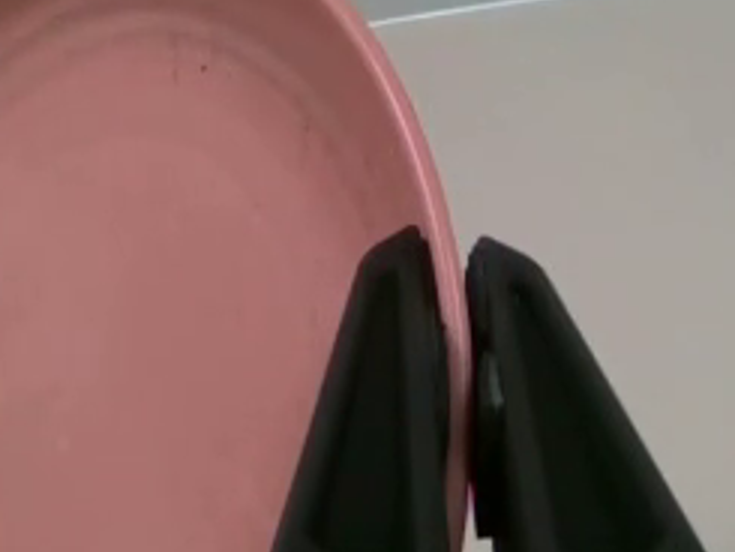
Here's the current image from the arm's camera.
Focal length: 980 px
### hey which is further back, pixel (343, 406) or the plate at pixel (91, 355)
The plate at pixel (91, 355)

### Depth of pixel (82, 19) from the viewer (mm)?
172 millimetres

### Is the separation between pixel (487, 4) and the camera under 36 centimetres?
No

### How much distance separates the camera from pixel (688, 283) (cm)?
46.5 centimetres

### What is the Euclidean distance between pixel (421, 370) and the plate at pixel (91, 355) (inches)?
3.5 inches

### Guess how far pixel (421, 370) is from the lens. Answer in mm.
98 millimetres

